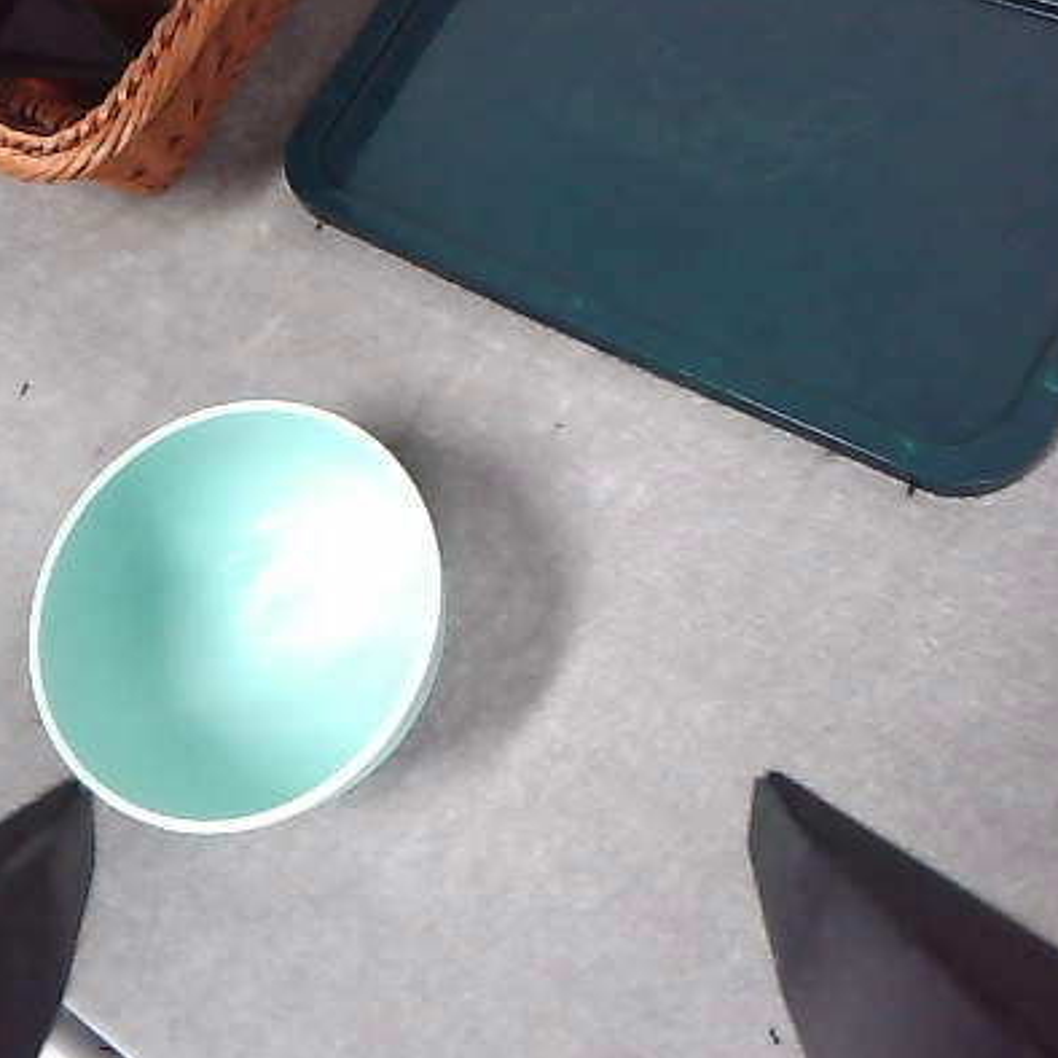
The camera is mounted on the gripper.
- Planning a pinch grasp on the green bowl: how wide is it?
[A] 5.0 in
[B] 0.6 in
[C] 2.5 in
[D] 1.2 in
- [A] 5.0 in
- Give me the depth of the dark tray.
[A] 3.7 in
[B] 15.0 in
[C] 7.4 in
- [B] 15.0 in
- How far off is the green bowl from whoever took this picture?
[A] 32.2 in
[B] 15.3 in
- [B] 15.3 in
